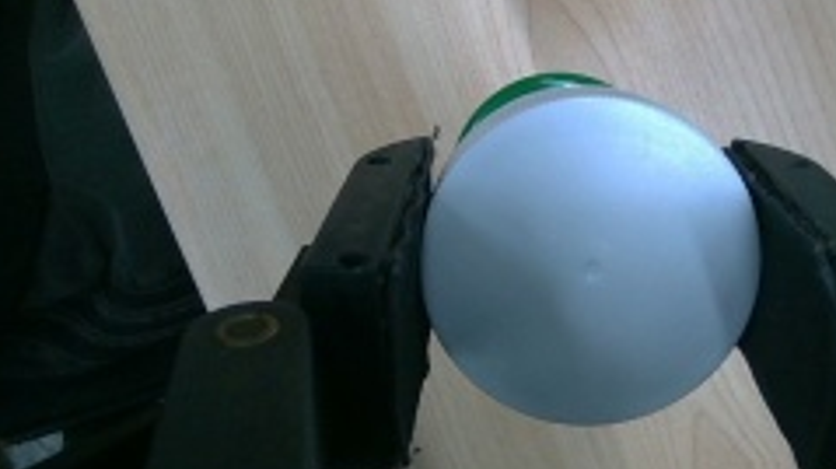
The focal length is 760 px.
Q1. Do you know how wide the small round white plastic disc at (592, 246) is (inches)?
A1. The small round white plastic disc at (592, 246): about 1.5 in.

